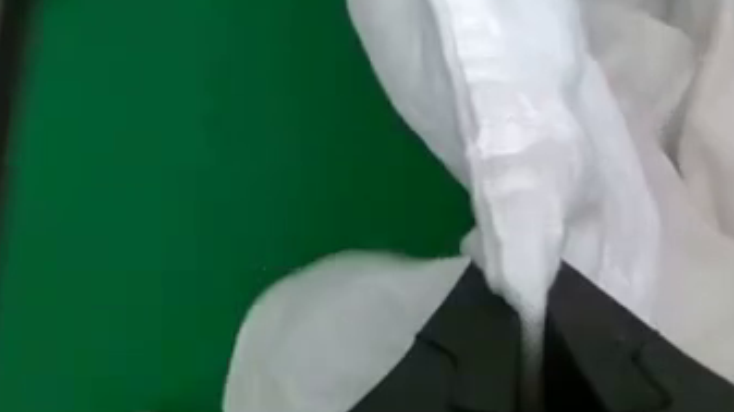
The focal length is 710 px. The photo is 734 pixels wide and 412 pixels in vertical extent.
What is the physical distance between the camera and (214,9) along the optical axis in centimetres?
38.6

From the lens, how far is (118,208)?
1.233ft

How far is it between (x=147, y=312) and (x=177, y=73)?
0.412ft

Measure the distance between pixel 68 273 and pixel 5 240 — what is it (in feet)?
0.113

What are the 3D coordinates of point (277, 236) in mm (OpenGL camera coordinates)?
(-46, -16, -381)

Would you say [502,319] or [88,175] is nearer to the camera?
[502,319]

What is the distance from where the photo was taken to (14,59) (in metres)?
0.375

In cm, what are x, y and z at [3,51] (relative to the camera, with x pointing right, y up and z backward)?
(-18.4, 7.9, -37.3)

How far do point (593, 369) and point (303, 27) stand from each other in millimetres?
346

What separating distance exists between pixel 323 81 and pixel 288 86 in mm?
19

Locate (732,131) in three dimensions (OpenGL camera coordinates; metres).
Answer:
(0.192, 0.038, -0.349)

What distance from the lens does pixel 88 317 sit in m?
0.371

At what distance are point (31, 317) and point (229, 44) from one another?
6.69 inches

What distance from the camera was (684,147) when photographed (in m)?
0.355

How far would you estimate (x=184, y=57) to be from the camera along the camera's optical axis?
38.4cm

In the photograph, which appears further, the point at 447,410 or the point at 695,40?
the point at 695,40

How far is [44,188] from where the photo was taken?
373mm

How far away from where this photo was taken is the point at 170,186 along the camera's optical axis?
37.9 cm

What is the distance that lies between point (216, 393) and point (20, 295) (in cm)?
10.8

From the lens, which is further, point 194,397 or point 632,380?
point 194,397

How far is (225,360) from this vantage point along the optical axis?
37.4 centimetres
